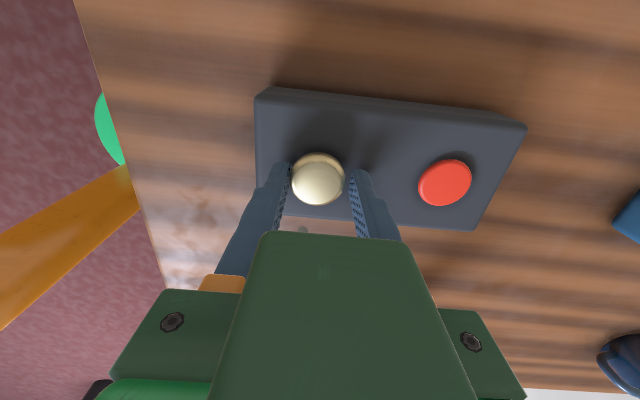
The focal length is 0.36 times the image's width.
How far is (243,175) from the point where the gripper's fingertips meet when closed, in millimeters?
92

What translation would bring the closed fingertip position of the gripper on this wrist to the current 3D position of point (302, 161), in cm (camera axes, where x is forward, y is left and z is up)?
(-1.9, 1.1, 0.8)

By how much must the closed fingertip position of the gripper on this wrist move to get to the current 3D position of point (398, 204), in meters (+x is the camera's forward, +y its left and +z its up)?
(0.021, -0.060, -0.019)

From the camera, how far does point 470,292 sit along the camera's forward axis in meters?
0.307

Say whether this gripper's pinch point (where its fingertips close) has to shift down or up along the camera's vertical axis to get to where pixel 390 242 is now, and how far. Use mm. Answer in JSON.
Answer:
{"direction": "down", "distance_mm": 24}

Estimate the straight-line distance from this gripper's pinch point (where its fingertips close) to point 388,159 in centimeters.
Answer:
4.8

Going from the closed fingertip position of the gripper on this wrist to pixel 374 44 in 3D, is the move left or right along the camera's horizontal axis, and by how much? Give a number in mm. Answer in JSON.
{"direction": "right", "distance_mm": 38}

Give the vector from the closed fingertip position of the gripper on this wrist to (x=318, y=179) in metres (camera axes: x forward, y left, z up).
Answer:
(-0.014, 0.001, -0.003)

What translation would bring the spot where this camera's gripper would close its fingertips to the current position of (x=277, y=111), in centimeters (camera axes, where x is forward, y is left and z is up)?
(-1.4, 2.6, 3.9)

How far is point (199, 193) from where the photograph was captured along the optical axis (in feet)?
0.777

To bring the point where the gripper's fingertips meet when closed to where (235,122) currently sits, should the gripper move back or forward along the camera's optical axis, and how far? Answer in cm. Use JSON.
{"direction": "forward", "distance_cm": 3.4}

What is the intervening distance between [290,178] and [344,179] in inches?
1.33

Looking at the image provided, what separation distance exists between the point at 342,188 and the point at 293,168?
0.109ft

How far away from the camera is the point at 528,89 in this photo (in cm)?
18.8

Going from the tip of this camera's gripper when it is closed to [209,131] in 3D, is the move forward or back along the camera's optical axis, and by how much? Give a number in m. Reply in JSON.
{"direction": "forward", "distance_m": 0.038}

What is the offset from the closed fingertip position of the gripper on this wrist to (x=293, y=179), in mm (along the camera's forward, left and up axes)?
(-14, 17, -3)

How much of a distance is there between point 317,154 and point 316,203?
3.3cm

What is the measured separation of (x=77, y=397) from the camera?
2253 millimetres

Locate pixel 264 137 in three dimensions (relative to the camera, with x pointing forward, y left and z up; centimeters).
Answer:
(16.3, 3.6, 4.1)

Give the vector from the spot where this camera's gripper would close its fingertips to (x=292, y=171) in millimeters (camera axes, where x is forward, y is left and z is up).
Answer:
(-15, 17, 2)
